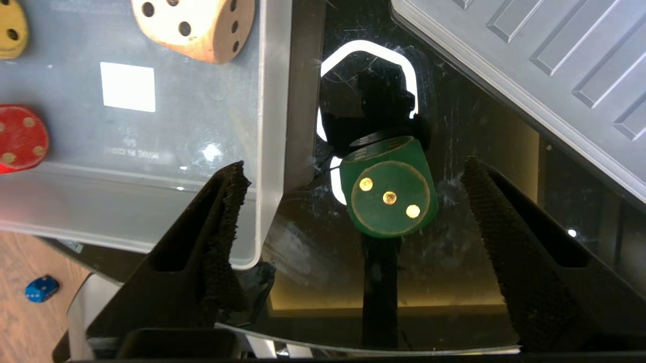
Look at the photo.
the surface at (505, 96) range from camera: 0.20 m
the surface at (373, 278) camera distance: 0.25 m
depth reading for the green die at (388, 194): 0.18 m
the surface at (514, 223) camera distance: 0.08 m
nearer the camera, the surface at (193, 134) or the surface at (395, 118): The surface at (395, 118)
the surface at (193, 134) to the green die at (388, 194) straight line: 0.16 m
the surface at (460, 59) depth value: 0.19 m
